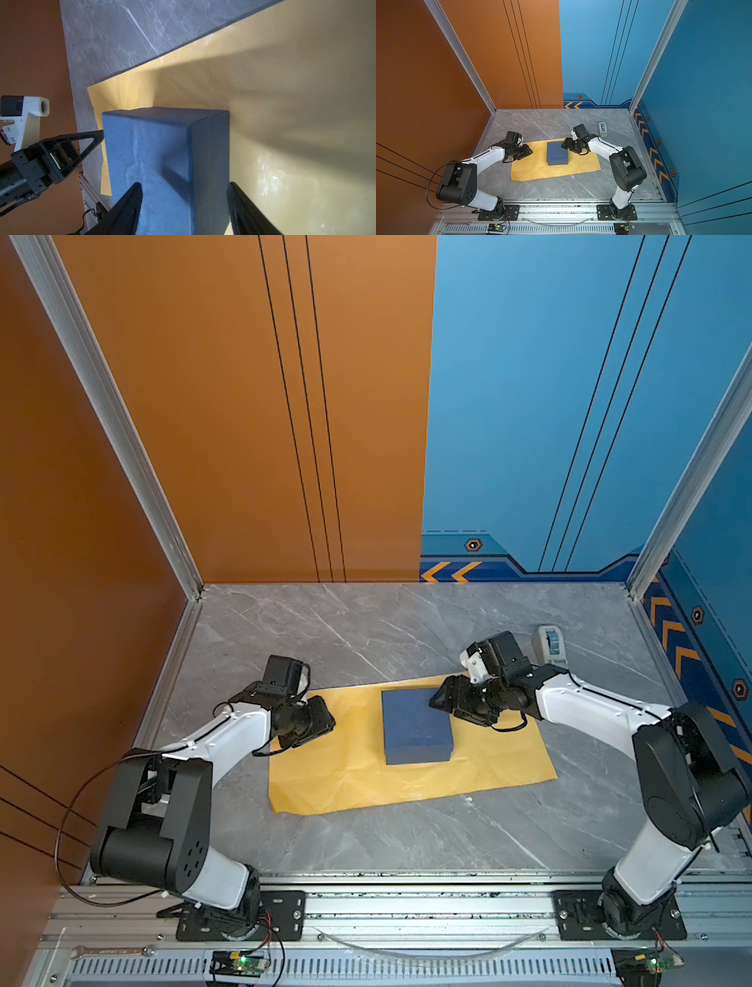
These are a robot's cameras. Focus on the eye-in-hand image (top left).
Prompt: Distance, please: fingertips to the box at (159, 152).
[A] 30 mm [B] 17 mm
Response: [A] 30 mm

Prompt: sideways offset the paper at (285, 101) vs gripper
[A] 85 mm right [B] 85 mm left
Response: [A] 85 mm right

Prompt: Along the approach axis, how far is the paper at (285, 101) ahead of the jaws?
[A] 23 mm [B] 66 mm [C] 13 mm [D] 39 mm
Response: [D] 39 mm

